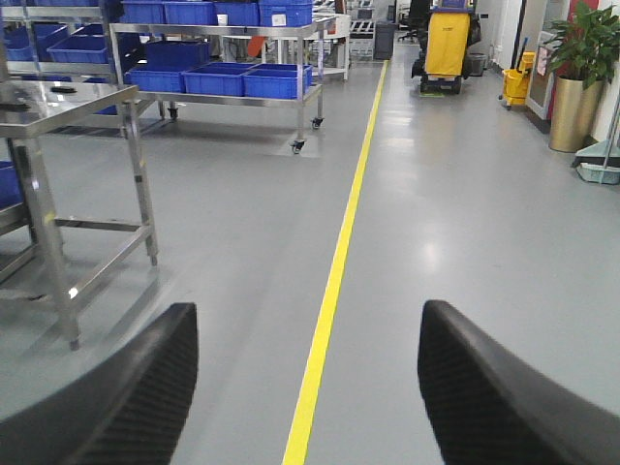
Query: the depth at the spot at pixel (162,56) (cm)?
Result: The camera is 399.6 cm from the spot at pixel (162,56).
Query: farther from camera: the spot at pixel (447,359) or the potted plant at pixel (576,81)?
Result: The potted plant at pixel (576,81) lies farther out.
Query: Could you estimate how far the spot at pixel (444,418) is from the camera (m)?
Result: Looks like 0.104 m.
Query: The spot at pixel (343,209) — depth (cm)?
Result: About 273.6 cm.
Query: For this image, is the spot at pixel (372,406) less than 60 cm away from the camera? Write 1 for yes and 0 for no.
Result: 0
